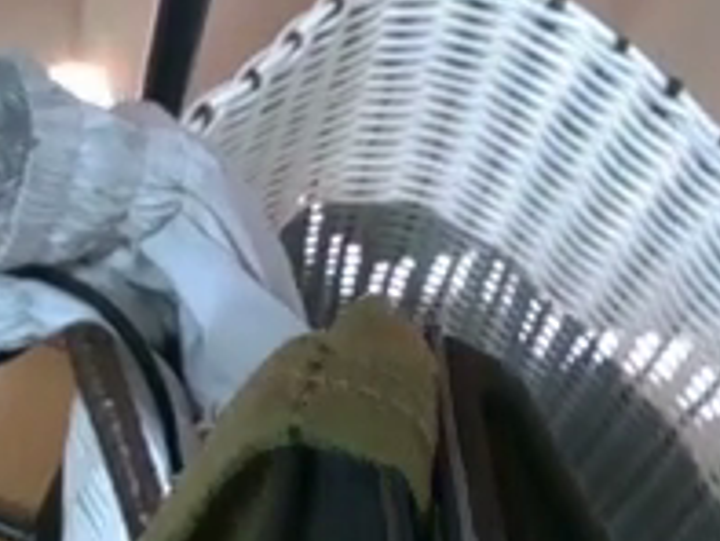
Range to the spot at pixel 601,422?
approx. 62.3 cm
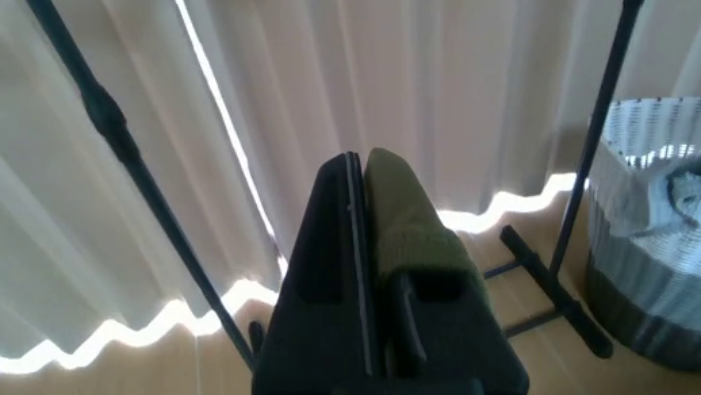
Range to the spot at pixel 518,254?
approx. 116.1 cm
